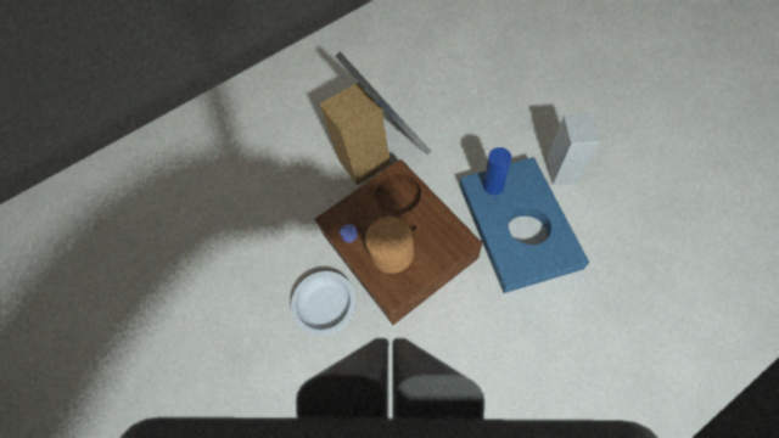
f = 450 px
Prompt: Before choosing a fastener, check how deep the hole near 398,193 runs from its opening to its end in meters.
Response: around 0.015 m

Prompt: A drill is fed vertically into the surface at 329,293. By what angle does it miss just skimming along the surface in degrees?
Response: around 90 degrees

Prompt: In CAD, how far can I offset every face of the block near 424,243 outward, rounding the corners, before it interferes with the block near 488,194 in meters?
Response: around 0.010 m

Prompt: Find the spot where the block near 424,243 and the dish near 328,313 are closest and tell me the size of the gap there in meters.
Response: around 0.009 m

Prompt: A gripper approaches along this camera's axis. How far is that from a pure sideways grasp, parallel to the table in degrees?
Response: around 63 degrees

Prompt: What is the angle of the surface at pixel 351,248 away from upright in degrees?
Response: around 89 degrees

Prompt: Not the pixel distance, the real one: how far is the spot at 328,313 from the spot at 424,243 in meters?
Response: around 0.121 m

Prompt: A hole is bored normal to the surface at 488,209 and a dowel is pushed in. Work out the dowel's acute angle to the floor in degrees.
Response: around 90 degrees

